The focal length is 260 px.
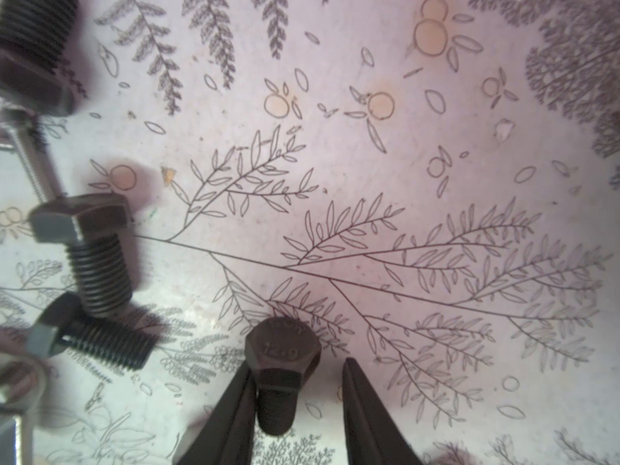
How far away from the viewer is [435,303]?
9.8 centimetres

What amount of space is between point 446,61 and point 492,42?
1.5cm

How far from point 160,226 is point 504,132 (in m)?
0.122

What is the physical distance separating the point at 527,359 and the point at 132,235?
0.501ft

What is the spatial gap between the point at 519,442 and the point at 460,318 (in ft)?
0.184

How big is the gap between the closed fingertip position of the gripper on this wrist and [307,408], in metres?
0.016

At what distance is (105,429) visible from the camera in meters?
0.101

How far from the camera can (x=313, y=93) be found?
85 millimetres

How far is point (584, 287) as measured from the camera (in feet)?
0.328

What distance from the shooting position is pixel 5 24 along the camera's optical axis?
0.221 feet

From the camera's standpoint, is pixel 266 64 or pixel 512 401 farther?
pixel 512 401

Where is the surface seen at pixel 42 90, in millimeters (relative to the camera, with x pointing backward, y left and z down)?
(-68, 74, -37)

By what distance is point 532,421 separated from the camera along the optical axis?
107mm

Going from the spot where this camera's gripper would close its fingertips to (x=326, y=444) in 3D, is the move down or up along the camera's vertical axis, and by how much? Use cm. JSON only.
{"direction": "down", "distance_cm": 2.9}

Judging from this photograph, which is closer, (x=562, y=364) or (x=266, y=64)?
(x=266, y=64)

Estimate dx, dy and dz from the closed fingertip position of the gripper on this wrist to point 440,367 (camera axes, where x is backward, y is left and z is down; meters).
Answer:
(-0.006, -0.053, -0.001)

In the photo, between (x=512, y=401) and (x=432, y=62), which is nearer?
(x=432, y=62)

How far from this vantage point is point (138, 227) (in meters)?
0.089

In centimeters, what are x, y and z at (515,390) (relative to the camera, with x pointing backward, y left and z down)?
(-10.5, -7.9, 5.7)

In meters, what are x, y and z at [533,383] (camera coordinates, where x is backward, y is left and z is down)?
(-0.105, -0.086, 0.054)

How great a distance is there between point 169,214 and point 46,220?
0.102 ft

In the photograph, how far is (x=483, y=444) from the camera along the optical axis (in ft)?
0.354

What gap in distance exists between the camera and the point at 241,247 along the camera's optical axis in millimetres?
92

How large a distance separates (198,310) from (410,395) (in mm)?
87

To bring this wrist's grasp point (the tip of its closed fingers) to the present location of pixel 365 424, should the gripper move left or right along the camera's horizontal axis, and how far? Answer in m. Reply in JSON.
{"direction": "right", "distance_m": 0.017}
